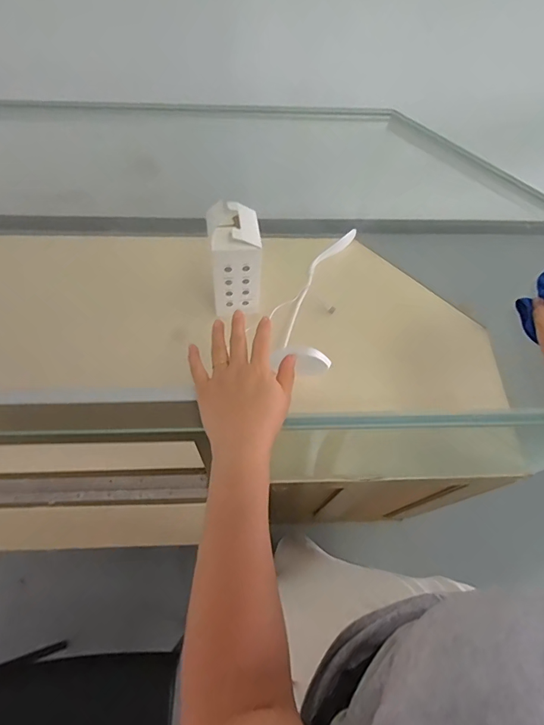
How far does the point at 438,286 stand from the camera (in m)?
0.902

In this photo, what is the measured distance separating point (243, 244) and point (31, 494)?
536 millimetres

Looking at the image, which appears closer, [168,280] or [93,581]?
[168,280]

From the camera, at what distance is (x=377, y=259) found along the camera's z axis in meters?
0.937

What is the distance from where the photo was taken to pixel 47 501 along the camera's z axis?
69.4 cm

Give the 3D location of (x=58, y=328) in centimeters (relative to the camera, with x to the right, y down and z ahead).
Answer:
(-50.6, -8.1, 100.5)

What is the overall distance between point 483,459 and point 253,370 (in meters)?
0.554

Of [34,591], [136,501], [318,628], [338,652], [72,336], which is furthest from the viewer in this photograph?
[34,591]

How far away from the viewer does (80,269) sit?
101.5cm

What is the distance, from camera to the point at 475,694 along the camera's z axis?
6.96 inches

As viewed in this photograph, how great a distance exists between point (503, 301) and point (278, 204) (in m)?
0.617

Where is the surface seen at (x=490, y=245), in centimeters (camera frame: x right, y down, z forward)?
(42.1, -22.5, 81.8)

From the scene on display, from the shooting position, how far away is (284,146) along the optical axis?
37.35 inches

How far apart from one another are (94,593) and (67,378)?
787 millimetres

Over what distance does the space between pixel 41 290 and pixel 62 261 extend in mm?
84

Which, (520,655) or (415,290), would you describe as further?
(415,290)

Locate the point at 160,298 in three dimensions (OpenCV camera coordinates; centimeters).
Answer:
(-28.7, -16.5, 109.6)

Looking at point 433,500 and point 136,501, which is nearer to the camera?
point 136,501

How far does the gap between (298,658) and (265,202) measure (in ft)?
3.355

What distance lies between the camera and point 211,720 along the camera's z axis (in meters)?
0.274

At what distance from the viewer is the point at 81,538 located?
84.9 centimetres

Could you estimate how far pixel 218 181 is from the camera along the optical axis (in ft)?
3.653

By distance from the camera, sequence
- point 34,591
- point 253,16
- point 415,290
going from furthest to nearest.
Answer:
point 253,16, point 34,591, point 415,290
